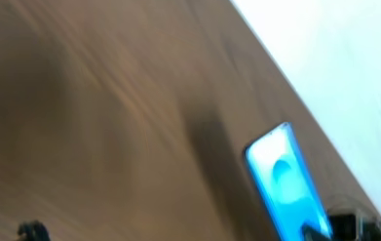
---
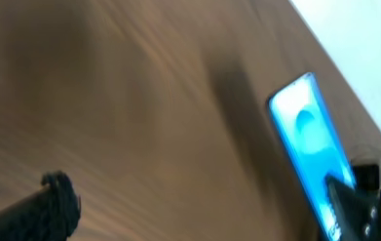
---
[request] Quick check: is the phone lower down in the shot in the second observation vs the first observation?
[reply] no
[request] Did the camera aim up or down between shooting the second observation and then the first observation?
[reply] up
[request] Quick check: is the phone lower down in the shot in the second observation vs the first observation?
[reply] no
